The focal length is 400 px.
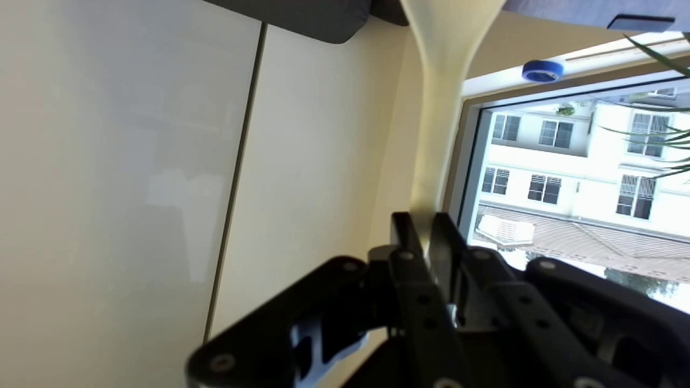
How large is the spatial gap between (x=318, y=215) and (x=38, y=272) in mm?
932

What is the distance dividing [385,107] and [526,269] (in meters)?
1.609

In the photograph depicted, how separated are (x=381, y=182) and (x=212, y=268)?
74.8 centimetres

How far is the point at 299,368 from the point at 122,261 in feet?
4.773

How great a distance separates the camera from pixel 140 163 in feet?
4.366

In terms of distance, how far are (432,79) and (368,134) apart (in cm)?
153.0

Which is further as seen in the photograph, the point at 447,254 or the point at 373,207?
the point at 373,207

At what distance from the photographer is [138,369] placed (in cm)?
137.5

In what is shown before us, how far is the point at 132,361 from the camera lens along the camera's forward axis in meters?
1.365

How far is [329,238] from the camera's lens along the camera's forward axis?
1.607 metres

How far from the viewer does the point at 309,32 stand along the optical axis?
148.9 cm

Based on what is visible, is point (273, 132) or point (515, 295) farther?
point (273, 132)

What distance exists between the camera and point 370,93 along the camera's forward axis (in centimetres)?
164.8

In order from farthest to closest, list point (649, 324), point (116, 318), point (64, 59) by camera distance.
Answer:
point (116, 318), point (64, 59), point (649, 324)

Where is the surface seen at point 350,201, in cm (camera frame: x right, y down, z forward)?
(0.7, 2.4, 163.4)

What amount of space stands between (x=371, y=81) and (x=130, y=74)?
2.913 ft

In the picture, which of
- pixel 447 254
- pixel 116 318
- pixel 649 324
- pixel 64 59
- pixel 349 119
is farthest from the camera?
pixel 349 119

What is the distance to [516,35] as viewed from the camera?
112.3 centimetres

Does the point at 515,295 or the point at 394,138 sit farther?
the point at 394,138

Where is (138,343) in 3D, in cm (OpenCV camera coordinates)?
(-72.5, 51.1, 136.7)

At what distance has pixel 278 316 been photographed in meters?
0.097

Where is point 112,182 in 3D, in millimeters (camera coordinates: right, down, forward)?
(-773, -41, 1298)

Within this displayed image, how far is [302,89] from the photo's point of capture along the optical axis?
1540mm
